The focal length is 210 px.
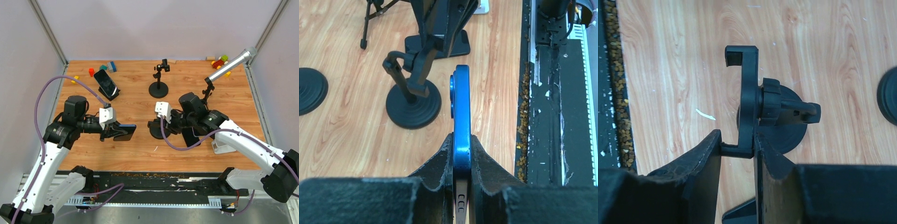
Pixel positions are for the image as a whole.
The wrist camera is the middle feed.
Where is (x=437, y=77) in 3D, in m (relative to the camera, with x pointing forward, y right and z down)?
(0.468, -0.023, -0.076)

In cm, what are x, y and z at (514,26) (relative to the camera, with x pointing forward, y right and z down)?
(50.3, 16.0, -20.8)

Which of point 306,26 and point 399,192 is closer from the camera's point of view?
point 399,192

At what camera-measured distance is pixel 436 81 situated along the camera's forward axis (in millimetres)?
464

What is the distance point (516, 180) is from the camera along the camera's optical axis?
7.4 centimetres

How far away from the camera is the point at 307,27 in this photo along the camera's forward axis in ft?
1.831

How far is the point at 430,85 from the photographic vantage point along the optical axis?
448 mm

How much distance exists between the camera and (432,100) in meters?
0.431

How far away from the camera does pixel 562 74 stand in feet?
1.435

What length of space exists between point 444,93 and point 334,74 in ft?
0.834

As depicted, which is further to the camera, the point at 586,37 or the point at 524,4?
the point at 524,4

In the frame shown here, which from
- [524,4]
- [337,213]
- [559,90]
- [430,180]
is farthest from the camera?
[524,4]

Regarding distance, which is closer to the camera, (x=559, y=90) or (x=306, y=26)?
(x=559, y=90)

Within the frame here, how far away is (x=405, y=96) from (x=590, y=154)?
1.187ft

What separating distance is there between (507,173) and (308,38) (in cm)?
62.4

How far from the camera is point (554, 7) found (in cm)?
46.4

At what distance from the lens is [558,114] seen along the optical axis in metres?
0.408

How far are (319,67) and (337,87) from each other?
0.076 meters

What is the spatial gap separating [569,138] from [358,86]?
448 mm

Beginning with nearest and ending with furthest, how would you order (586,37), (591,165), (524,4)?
(591,165), (586,37), (524,4)

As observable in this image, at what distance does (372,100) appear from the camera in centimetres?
46.0

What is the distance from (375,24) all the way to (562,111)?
1.590 ft

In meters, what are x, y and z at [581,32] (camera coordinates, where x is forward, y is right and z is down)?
(0.477, 0.314, -0.189)
